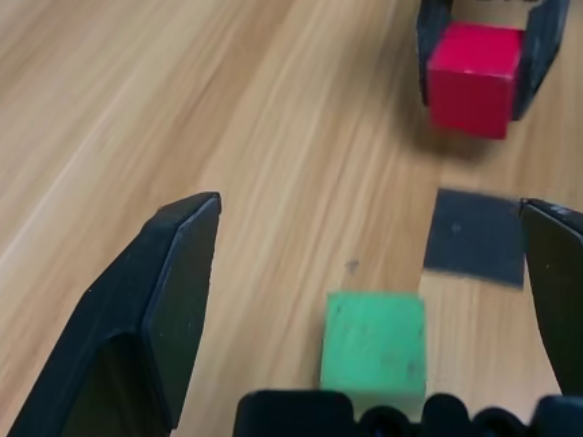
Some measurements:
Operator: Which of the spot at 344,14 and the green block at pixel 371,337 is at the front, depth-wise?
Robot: the green block at pixel 371,337
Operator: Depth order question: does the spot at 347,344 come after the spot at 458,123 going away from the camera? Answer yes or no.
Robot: no
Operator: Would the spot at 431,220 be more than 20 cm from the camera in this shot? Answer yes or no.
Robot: yes
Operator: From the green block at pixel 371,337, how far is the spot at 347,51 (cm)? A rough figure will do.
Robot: 23 cm
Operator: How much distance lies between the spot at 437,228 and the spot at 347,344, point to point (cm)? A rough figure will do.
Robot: 10 cm
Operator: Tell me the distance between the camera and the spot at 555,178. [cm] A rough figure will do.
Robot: 28 cm
